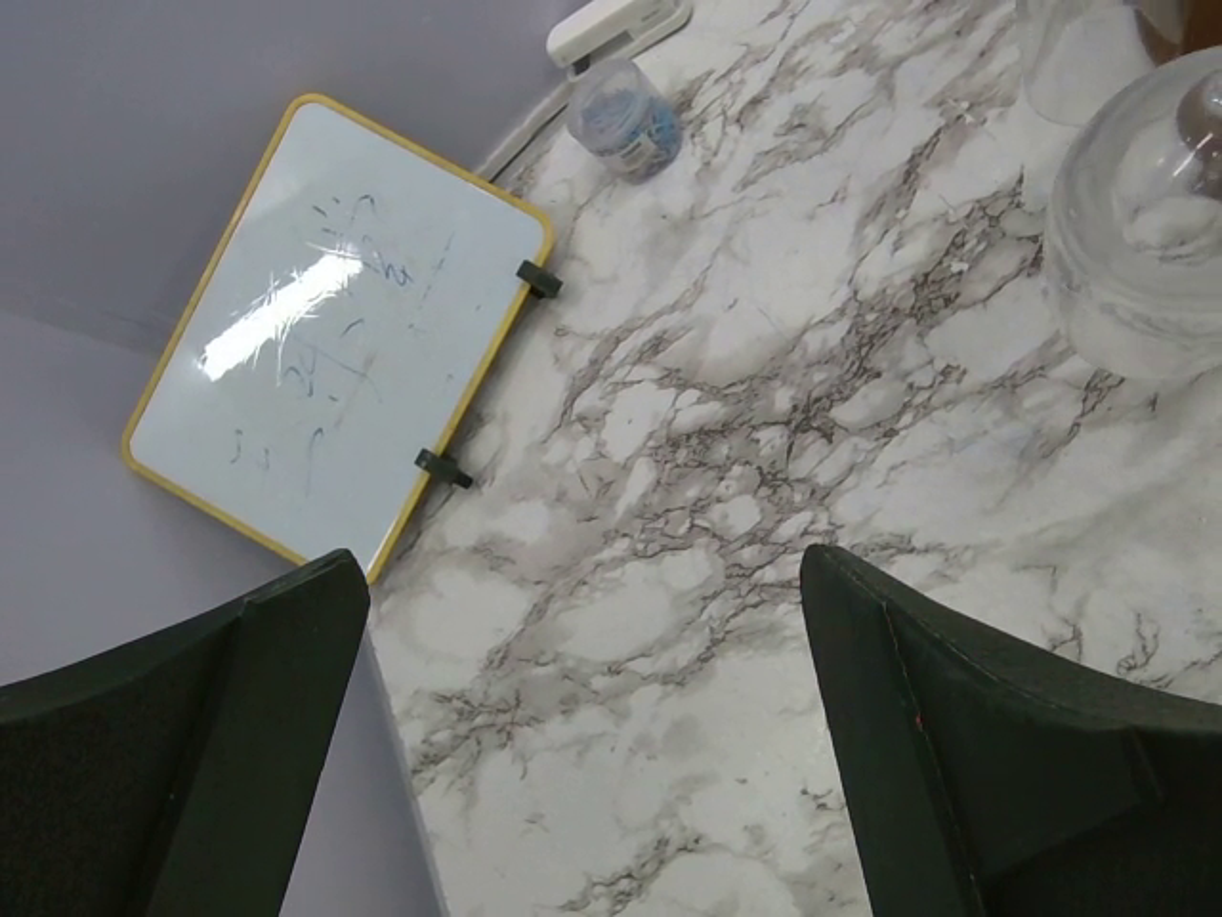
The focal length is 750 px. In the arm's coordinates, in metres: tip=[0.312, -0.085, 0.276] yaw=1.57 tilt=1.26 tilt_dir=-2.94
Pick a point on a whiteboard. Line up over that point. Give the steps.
Whiteboard: at (358, 297)
Spot straight below the gripper: (894, 651)
Offset right in the image ≈ -0.311 m
Offset up in the image ≈ 0.254 m
Image right, in the arm's axes = (cos(yaw), sin(yaw)) = (cos(1.57), sin(1.57)) = (0.001, 1.000)
Image up, in the arm's axes = (-sin(yaw), cos(yaw)) = (-1.000, 0.001)
Move = offset right · image right + offset up · image up = -0.311 · (0.001, 1.000) + 0.254 · (-1.000, 0.001) = (-0.254, -0.311) m
Goal = tip + move = (0.312, -0.085) + (-0.254, -0.311) = (0.058, -0.396) m
Distance to move = √((-0.254)² + (-0.311)²) = 0.402 m
Lined up already (within 0.02 m)? 0.402 ≥ 0.02, so no
